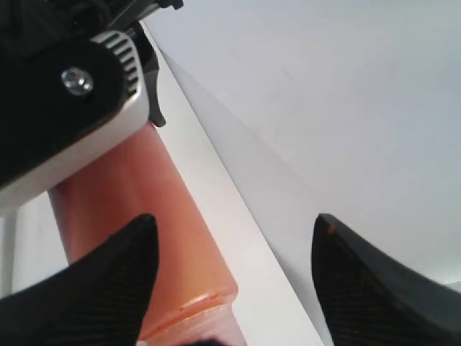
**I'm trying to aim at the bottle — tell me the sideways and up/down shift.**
15 millimeters left and 7 millimeters down, then it's aligned.

